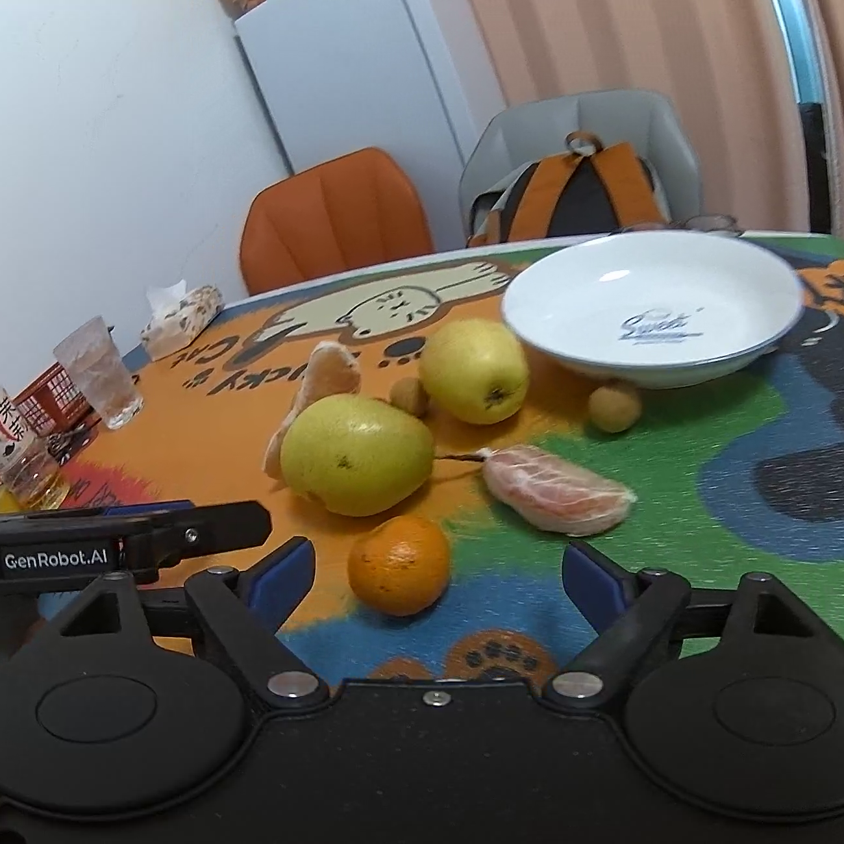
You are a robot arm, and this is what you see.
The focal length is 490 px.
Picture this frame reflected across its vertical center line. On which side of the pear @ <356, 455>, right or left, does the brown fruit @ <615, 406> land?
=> left
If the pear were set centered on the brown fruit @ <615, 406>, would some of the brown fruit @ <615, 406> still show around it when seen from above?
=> no
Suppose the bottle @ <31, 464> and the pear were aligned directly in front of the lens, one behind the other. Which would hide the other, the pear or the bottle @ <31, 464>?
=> the pear
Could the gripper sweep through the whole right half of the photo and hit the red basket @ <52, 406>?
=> no
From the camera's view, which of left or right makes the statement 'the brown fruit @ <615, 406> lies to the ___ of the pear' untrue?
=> left
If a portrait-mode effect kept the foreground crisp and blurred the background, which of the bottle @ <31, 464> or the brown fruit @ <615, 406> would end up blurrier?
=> the bottle
